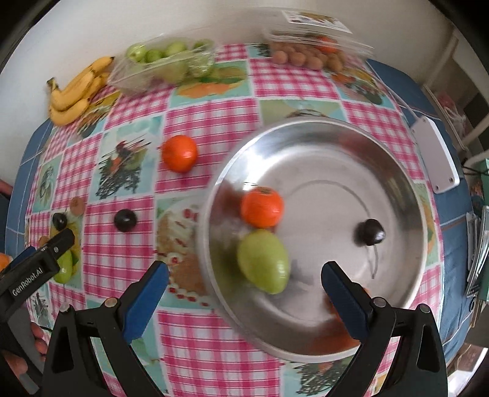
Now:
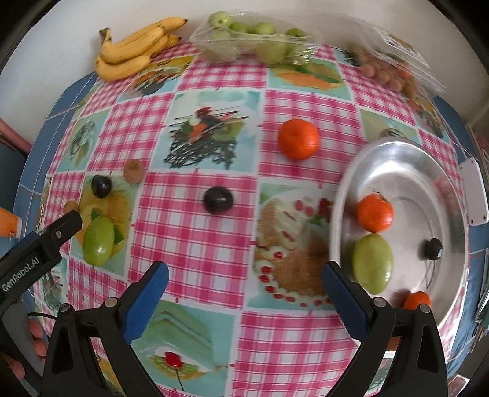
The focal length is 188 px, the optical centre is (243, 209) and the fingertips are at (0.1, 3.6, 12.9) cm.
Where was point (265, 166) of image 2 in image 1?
[160, 184]
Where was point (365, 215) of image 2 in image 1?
[245, 212]
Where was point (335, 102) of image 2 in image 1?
[232, 102]
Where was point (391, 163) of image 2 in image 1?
[289, 147]
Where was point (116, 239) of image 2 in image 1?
[73, 261]
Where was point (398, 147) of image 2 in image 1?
[295, 128]
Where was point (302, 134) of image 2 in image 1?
[177, 149]
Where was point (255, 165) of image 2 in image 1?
[153, 184]
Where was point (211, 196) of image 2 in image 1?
[117, 219]
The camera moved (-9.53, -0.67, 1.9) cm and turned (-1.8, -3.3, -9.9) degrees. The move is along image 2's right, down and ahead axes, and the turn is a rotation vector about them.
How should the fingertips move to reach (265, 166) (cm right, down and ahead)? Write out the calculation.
Same point in image 1: (160, 184)
Lens distortion: too large to triangulate
Estimated depth: about 17.8 cm
Right of the camera = (x - centre x) * depth / focal length = (265 - 243) * 17.8 / 188 = 2.1 cm
Down from the camera = (y - centre y) * depth / focal length = (166 - 209) * 17.8 / 188 = -4.1 cm
From the fingertips = (right, down, depth) - fingertips = (2.1, -4.1, 17.8) - (0.1, 3.6, 12.9) = (2.0, -7.7, 4.9) cm
Would the fingertips close on that exact spot? no
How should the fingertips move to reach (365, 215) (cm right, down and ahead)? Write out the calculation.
Same point in image 1: (245, 212)
Lens distortion: too large to triangulate
Estimated depth: about 13.6 cm
Right of the camera: about 10.4 cm
Down from the camera: about 0.5 cm
From the fingertips = (right, down, depth) - fingertips = (10.4, 0.5, 13.6) - (0.1, 3.6, 12.9) = (10.3, -3.1, 0.7) cm
Would the fingertips close on that exact spot? no
